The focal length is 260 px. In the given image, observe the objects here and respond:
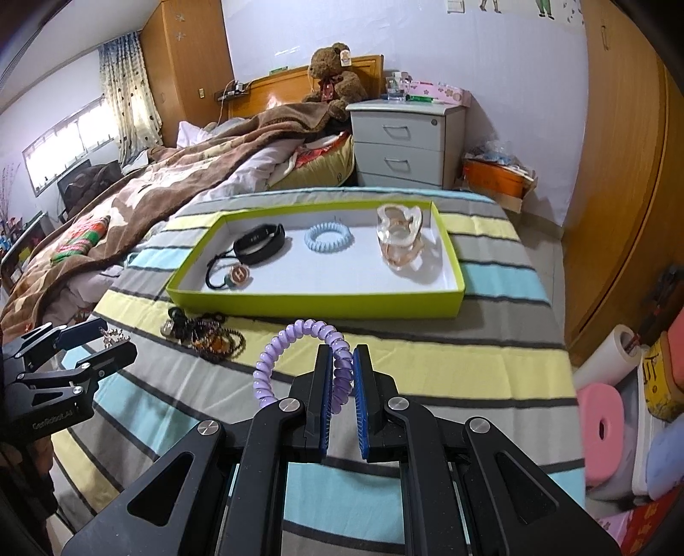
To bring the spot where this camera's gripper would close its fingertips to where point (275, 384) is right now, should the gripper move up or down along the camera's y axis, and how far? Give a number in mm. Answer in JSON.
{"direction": "down", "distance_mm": 36}

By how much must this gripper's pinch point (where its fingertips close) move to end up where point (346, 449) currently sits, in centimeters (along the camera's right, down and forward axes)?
(0.3, 6.5, 1.4)

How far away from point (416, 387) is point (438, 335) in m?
0.048

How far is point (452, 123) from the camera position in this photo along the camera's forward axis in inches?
31.91

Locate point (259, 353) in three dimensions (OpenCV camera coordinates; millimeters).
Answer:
(-66, 54, 203)

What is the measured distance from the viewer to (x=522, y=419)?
0.133 meters

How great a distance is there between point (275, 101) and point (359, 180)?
1.079m

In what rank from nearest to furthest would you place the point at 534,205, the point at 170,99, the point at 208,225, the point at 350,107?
the point at 208,225 < the point at 350,107 < the point at 534,205 < the point at 170,99

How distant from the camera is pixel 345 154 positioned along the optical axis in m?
1.002

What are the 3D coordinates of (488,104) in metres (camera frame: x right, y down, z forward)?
(0.707, -0.869, 0.877)

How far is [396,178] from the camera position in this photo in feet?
3.242

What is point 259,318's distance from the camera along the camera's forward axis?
0.230 metres

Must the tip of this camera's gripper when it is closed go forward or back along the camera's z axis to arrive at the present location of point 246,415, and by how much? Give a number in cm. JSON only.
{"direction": "forward", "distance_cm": 3.6}

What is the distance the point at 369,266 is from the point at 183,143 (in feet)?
6.674

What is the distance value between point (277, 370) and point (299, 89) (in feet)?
5.800

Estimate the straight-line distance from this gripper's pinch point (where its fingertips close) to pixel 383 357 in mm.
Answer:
69

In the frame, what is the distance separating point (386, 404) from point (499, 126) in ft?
4.545

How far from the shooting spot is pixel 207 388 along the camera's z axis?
0.596 ft

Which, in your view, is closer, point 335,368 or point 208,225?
point 335,368

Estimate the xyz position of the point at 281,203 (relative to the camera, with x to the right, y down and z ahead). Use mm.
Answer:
(-92, -132, 393)

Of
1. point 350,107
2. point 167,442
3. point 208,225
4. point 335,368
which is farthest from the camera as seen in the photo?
point 350,107

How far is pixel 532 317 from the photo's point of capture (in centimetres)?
19.1

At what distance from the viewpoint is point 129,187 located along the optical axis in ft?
3.026

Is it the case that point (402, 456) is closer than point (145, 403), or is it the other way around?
point (402, 456)

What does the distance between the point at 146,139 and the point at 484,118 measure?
2856 millimetres

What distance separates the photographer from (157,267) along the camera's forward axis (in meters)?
0.318

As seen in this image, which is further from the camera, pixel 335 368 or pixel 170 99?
pixel 170 99
